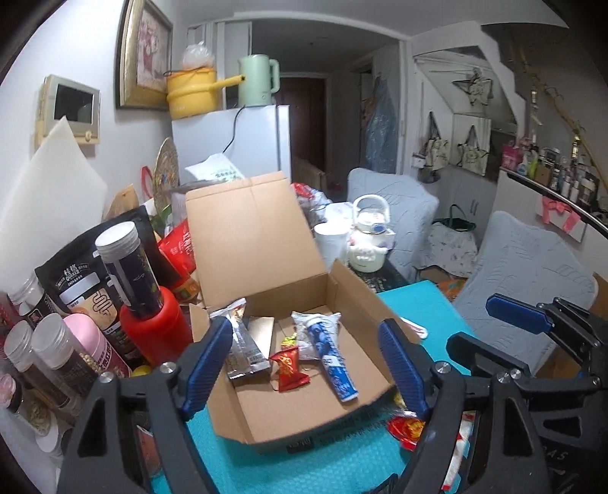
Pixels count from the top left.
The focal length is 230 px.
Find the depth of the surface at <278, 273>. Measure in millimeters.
408 millimeters

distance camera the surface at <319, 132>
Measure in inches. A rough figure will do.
136 inches

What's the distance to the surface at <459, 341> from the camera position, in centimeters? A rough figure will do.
10 centimeters

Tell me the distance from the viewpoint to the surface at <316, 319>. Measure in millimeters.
353 millimeters

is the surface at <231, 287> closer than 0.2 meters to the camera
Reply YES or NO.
NO

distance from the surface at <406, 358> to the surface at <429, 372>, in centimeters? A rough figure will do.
1 centimeter

